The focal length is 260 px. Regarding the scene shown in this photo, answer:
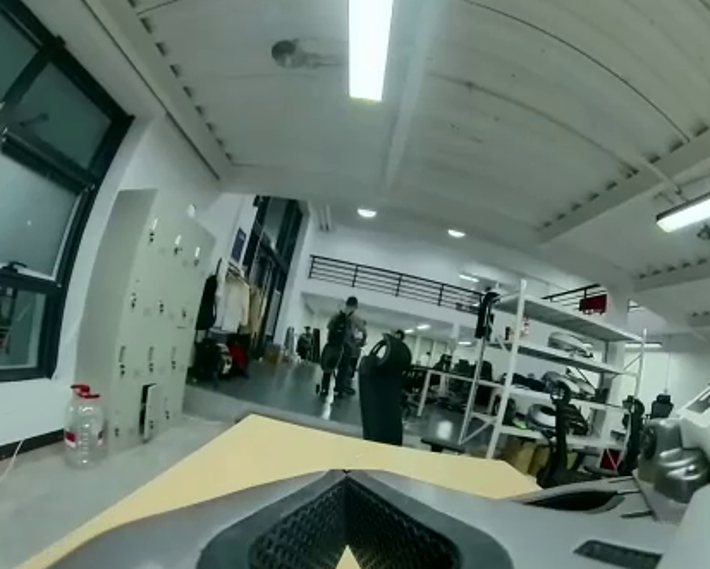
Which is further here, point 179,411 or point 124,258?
point 179,411

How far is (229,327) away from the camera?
2951 mm

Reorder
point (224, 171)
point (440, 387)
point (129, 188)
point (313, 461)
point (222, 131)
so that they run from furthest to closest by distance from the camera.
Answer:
point (440, 387), point (224, 171), point (222, 131), point (129, 188), point (313, 461)

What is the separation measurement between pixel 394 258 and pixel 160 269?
3970 mm

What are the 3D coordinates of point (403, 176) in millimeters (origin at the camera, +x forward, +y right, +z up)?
(2600, 476, 1090)

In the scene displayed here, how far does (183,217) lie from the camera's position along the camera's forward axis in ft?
5.802

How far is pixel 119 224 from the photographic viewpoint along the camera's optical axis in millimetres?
1409

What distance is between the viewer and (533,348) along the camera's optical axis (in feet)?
6.565

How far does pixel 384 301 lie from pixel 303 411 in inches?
107.25

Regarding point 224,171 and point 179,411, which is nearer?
point 179,411

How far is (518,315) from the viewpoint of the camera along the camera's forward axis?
204.9 cm

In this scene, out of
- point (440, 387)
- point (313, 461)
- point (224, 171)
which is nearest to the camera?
point (313, 461)

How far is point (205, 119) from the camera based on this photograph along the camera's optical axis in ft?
7.000

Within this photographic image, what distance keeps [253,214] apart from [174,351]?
2568mm

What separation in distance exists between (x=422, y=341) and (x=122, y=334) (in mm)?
4505

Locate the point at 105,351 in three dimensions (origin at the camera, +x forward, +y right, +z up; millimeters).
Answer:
(1208, -1570, -337)

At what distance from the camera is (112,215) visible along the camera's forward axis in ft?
4.674

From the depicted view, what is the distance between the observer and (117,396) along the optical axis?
119.9cm

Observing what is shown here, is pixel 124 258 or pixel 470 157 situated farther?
pixel 470 157

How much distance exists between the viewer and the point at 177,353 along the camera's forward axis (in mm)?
1852

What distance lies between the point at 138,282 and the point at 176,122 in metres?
1.481

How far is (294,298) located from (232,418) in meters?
2.888

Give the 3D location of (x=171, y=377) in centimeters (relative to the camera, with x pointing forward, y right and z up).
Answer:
(176.4, -152.5, -70.4)
